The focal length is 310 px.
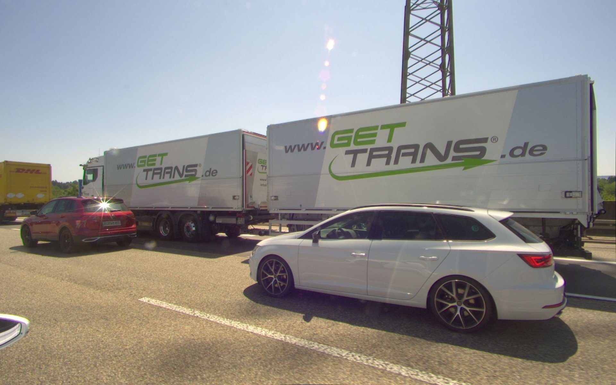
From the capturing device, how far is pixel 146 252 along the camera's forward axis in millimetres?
9137

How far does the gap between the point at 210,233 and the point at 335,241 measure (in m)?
7.83

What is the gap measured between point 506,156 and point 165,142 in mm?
10950

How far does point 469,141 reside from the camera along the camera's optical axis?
260 inches

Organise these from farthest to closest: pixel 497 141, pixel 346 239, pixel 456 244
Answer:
pixel 497 141, pixel 346 239, pixel 456 244

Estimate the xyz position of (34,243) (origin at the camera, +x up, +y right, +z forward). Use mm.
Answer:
(-1424, -9078, 10451)

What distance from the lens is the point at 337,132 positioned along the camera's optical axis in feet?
26.8

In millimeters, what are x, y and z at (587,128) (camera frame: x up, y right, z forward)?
(1209, 4995, 5644)

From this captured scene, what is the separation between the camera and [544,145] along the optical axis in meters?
5.98

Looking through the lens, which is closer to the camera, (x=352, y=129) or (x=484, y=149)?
(x=484, y=149)

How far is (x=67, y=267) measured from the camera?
7.21 m

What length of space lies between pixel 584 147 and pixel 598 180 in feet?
1.97

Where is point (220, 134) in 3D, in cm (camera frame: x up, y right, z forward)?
(203, -291, 1039)

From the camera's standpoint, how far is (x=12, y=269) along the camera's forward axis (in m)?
6.87

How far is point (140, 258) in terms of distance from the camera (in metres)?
8.16

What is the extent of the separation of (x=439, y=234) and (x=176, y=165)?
33.0ft

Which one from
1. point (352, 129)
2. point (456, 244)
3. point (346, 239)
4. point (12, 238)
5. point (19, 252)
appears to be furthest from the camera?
point (12, 238)

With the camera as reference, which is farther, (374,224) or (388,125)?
(388,125)

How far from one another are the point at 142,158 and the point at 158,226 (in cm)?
272

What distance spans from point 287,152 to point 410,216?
5.57 meters

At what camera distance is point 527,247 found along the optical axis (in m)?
3.42

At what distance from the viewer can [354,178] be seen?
793cm

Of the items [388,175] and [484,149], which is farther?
[388,175]
